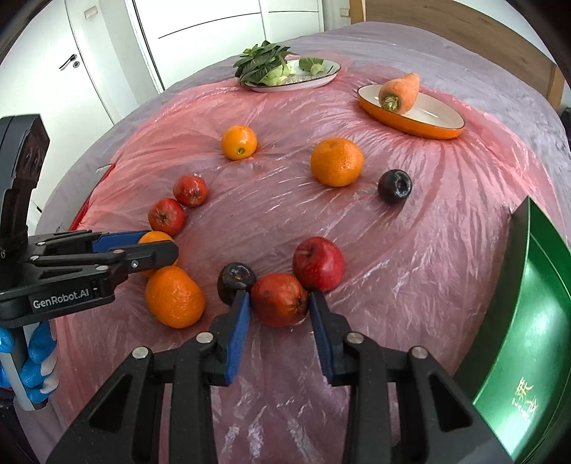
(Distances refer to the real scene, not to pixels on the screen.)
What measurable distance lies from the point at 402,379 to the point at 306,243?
0.294 ft

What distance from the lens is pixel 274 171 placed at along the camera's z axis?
0.196 metres

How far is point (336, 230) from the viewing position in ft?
0.486

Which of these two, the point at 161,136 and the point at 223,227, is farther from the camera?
the point at 161,136

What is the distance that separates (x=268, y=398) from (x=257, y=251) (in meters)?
0.096

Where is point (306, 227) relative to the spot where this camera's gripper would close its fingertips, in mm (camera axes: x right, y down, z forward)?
(19, -45, 26)

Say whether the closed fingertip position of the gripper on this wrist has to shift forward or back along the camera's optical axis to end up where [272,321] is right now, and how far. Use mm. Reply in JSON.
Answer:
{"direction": "back", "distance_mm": 19}

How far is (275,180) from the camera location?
189mm

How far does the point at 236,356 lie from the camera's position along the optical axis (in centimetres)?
7.6

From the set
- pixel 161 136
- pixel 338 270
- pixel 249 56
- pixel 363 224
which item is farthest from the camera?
pixel 249 56

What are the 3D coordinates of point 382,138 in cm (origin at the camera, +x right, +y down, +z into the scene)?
(11.4, -11.2, 20.5)

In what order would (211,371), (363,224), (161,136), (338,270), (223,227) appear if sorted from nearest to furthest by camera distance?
(211,371), (338,270), (363,224), (223,227), (161,136)

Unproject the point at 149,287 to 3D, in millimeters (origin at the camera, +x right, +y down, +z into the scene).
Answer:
(-87, 32, 128)

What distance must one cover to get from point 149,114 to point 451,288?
563 mm

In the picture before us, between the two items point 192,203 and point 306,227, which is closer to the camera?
point 306,227

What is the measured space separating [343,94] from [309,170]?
0.205m

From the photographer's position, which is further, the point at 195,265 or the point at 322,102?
the point at 322,102

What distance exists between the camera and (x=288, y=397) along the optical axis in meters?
0.095

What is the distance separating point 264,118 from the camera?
246 mm

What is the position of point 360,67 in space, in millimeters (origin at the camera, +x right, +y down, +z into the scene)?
(165, -350, 323)

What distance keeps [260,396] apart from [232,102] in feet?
1.153

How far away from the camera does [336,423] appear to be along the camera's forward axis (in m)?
0.083

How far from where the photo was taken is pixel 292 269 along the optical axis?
12.9cm

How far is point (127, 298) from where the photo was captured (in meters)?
0.144

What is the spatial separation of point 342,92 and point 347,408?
0.390 meters

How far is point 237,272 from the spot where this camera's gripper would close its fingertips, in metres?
0.032

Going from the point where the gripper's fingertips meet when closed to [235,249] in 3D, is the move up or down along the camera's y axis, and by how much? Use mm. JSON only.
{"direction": "up", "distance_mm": 29}
